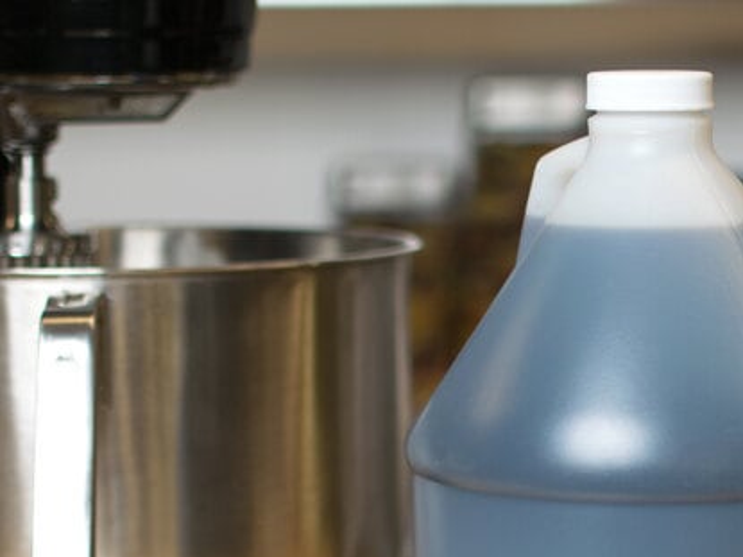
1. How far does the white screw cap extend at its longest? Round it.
4 cm
